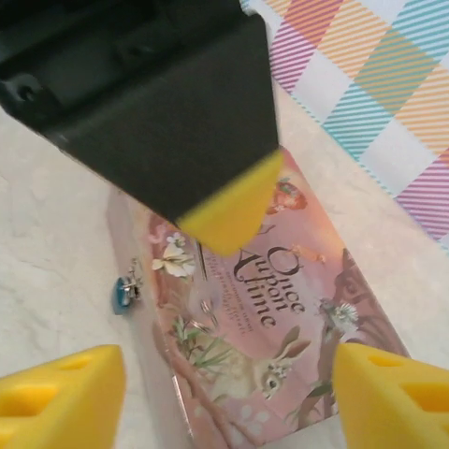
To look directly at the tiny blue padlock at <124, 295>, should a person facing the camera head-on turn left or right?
right
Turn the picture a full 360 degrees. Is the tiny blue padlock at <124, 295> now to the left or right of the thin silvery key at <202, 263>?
left
